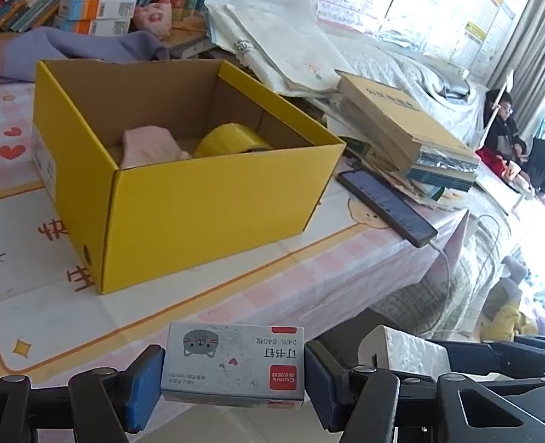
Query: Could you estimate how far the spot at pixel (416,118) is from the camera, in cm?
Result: Looks like 66.5 centimeters.
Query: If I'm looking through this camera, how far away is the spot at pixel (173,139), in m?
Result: It's about 0.478 meters away.
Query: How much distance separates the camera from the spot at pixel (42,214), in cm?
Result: It's roughly 34.0 centimeters from the lens.
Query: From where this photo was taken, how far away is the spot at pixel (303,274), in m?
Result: The depth is 0.404 meters.
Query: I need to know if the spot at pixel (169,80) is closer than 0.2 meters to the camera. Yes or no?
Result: no
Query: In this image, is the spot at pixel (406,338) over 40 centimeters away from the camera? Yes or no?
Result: no
